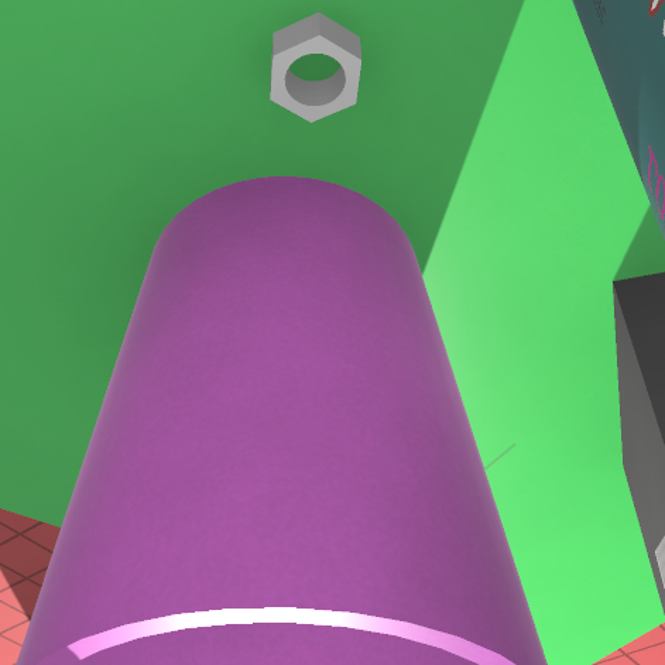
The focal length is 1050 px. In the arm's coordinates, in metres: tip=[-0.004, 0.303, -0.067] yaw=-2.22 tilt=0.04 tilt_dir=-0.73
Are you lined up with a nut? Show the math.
Nut: at (324, 91)
Spot straight below the gripper: (243, 364)
Gap right in the picture ~ 0.010 m
Gap up in the picture ~ 0.018 m
Picture right, in the arm's axes = (cos(yaw), sin(yaw)) = (cos(-2.22), sin(-2.22)) = (-0.605, -0.797)
Picture up, in the arm's axes = (-sin(yaw), cos(yaw)) = (0.797, -0.605)
Move = gap right * picture right + gap up * picture up = 0.010 * (-0.605, -0.797) + 0.018 * (0.797, -0.605) = (0.008, -0.019) m
Target = tip + move = (-0.004, 0.303) + (0.008, -0.019) = (0.004, 0.284) m
Length of the move = sqrt(0.008**2 + (-0.019)**2) = 0.021 m
Lined up (within 0.02 m)? 0.021 >= 0.02, so no
